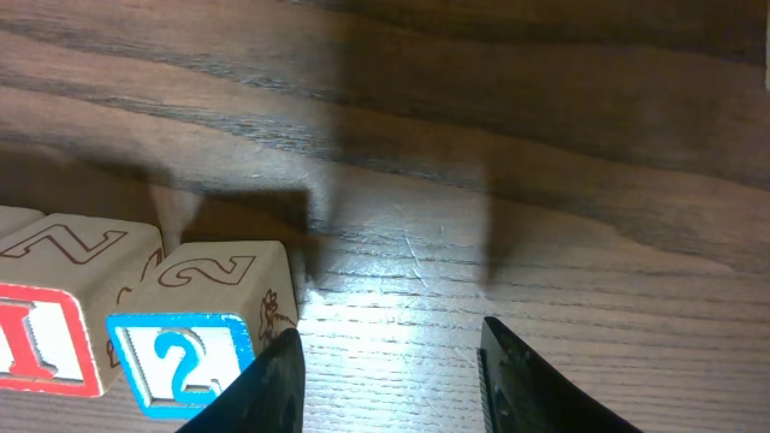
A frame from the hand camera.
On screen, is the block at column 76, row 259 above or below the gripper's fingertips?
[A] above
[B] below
[A] above

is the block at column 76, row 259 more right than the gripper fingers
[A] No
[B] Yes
[A] No

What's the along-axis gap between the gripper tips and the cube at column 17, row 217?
0.016 metres

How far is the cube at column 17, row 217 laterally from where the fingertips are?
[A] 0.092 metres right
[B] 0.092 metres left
[B] 0.092 metres left

